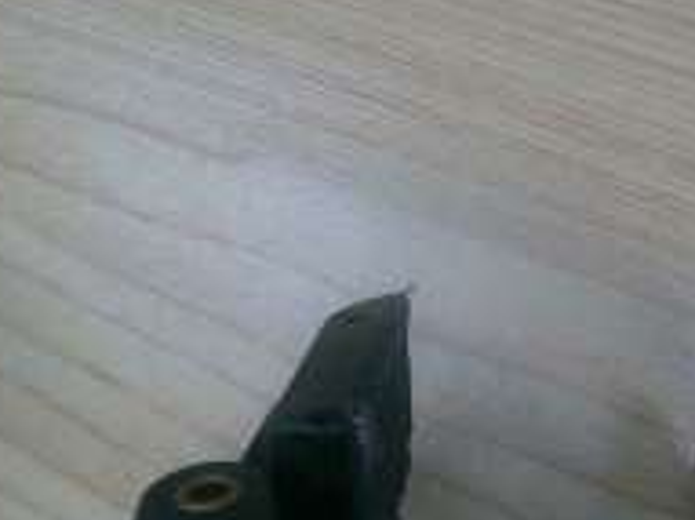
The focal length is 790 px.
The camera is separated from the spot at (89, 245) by 5.4 inches.
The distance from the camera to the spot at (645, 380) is 4.5 inches.
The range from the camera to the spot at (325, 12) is 6.2 inches.
